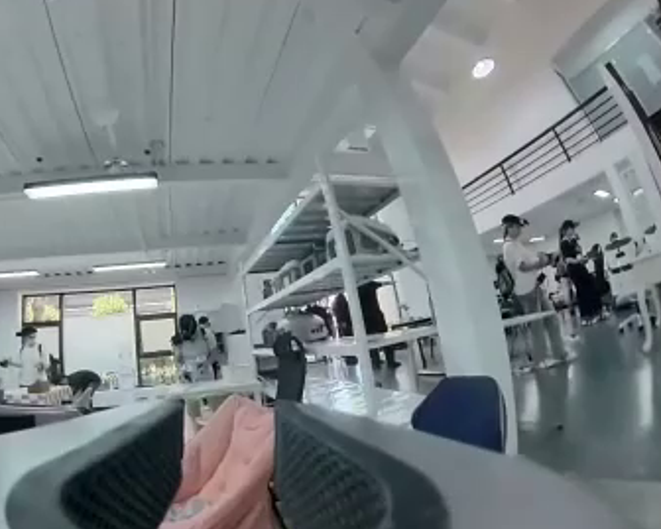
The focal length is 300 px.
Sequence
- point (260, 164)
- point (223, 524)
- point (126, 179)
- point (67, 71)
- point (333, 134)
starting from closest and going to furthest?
1. point (223, 524)
2. point (67, 71)
3. point (126, 179)
4. point (333, 134)
5. point (260, 164)

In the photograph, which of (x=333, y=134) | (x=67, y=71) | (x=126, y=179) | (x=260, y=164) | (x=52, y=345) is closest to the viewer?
(x=67, y=71)

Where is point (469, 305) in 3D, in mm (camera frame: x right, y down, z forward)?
(648, 188, 1410)

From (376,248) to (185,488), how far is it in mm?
1477

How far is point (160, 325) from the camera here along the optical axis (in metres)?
4.767

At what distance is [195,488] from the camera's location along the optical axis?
1.007m

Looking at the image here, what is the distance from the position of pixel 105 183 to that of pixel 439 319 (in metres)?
2.601

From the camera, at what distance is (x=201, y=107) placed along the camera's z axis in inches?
79.06

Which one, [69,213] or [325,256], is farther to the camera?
[69,213]

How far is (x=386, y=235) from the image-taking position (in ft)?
5.679

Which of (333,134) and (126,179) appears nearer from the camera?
(126,179)

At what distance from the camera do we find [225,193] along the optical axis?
3.462 meters

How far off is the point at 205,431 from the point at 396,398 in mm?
1229

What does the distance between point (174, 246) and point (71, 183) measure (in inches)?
95.12

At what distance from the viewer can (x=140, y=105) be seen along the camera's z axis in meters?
1.722

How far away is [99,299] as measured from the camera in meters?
4.259

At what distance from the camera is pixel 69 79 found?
1.230 meters

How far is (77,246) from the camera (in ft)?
10.935

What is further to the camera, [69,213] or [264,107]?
[69,213]

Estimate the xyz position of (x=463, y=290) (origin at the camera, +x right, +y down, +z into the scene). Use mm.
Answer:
(623, 118, 1425)

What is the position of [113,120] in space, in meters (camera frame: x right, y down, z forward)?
(-1.358, -0.978, 1.441)

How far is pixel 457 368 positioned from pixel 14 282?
6.285m

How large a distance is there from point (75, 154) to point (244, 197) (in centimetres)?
216.2
